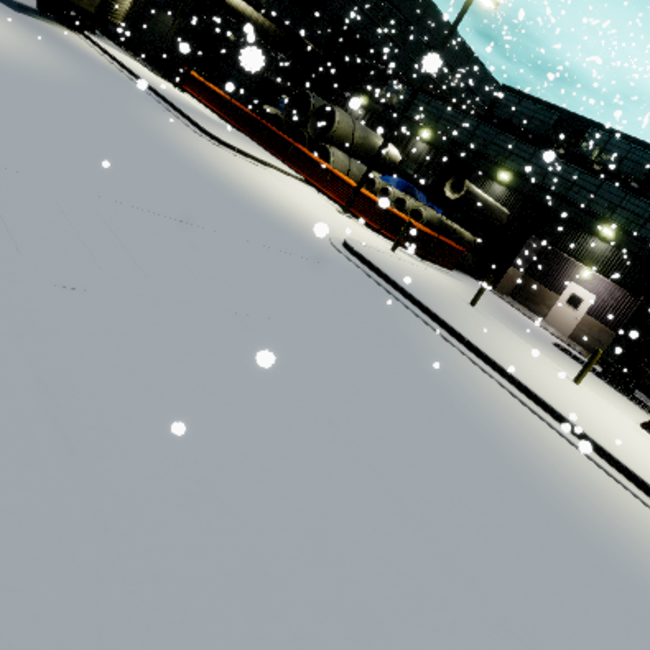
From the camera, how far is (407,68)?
41.0 metres

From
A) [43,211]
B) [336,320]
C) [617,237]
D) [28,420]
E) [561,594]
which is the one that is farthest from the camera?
[617,237]

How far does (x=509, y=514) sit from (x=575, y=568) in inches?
34.1

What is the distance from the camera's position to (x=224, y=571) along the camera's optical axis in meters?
3.54

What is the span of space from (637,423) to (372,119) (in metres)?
24.4

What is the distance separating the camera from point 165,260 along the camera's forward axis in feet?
24.3

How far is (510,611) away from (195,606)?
2869 millimetres

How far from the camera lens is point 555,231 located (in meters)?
24.4

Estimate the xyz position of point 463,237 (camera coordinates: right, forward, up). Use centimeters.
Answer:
(701, 2551, 443)

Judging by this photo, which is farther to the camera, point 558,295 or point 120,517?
point 558,295

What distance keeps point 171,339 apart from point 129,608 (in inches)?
119

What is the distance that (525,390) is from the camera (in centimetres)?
1115

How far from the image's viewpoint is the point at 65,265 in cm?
587

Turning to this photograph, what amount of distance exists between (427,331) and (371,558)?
26.1ft

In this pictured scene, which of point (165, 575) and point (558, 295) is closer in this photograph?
point (165, 575)

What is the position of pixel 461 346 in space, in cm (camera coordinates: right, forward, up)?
(323, 1208, -46)

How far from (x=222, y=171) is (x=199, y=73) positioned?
1861 cm

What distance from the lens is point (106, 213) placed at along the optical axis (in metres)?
7.82

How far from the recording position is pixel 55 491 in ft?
11.3

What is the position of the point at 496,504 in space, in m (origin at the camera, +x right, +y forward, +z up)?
(2.05, 6.24, -2.09)

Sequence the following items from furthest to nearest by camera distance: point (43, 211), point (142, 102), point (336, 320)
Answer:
point (142, 102), point (336, 320), point (43, 211)

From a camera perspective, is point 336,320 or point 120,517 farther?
point 336,320

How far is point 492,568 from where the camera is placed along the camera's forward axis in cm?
507
